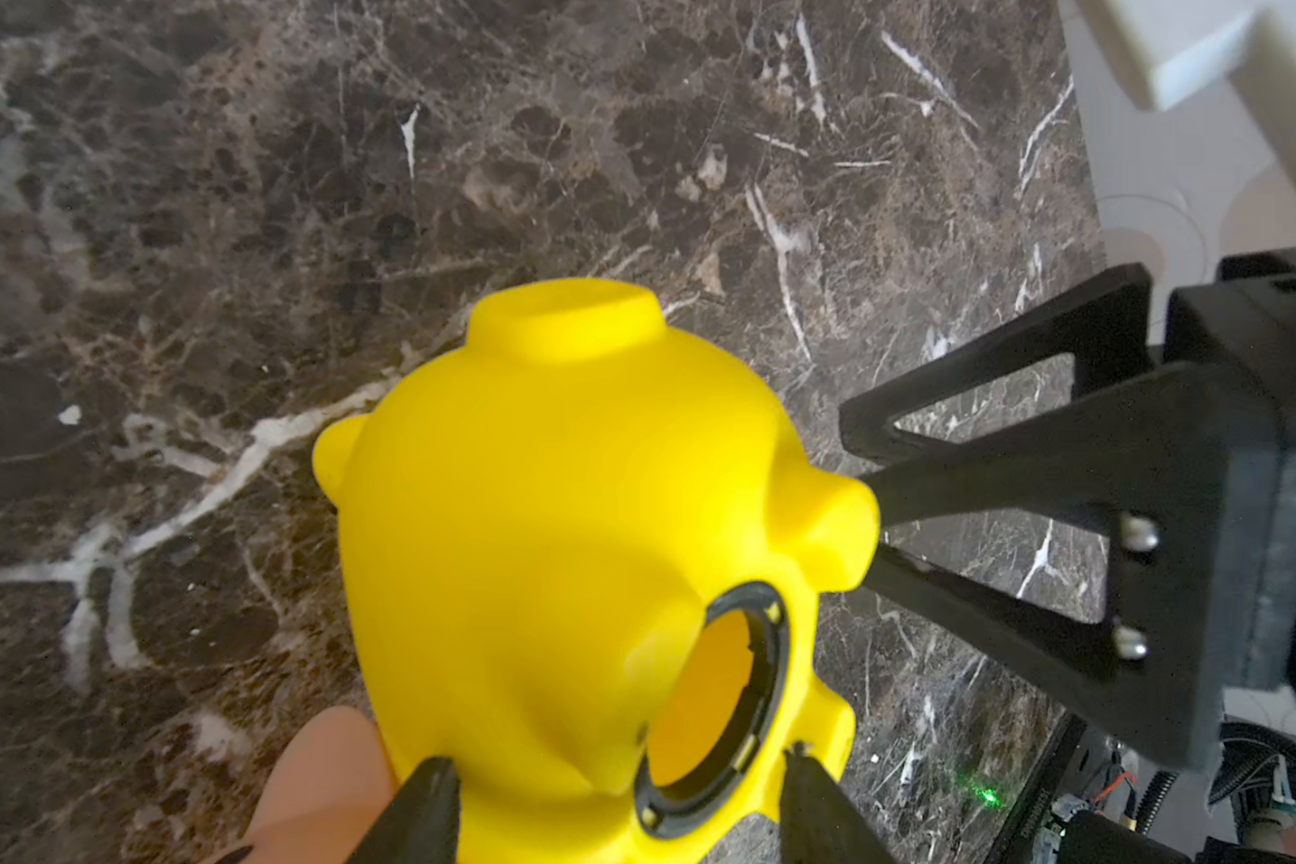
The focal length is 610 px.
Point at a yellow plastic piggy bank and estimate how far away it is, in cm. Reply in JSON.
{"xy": [599, 538], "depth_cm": 8.6}
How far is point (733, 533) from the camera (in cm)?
9.7
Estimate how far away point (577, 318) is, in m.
0.10
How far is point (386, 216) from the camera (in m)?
0.16
